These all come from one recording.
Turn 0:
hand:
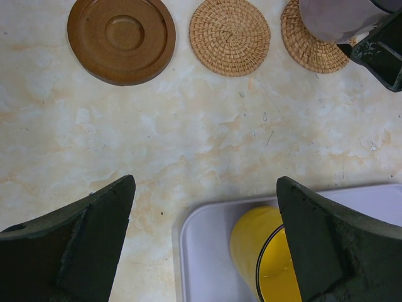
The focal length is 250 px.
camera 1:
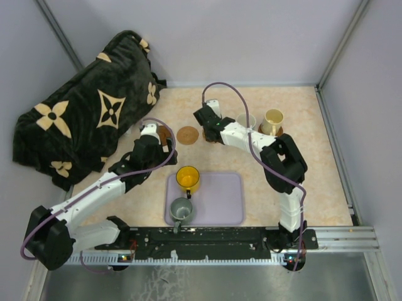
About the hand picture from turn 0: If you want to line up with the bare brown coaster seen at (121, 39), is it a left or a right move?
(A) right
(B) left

(B) left

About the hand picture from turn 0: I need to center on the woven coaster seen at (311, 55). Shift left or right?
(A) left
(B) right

(B) right

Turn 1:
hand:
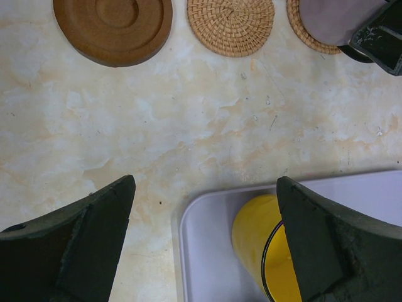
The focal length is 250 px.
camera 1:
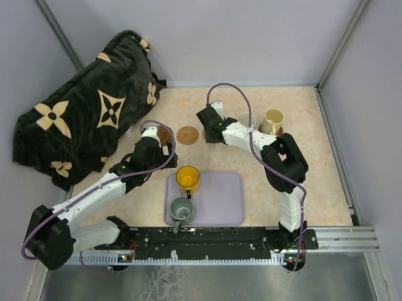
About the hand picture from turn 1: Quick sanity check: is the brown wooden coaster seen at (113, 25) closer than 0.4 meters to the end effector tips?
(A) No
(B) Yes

(B) Yes

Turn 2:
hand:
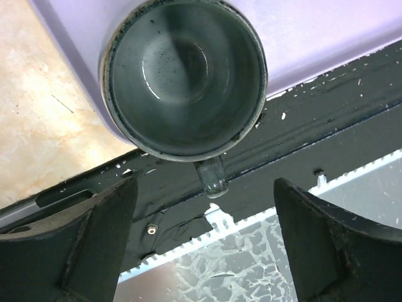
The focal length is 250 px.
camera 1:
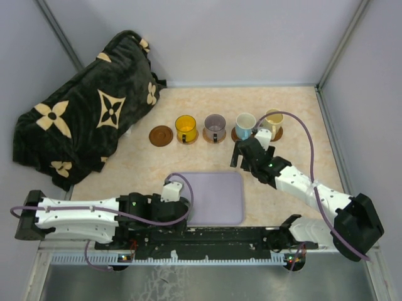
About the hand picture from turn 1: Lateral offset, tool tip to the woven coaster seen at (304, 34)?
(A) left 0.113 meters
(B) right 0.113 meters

(B) right 0.113 meters

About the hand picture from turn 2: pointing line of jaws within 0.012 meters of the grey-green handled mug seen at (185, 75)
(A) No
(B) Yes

(A) No

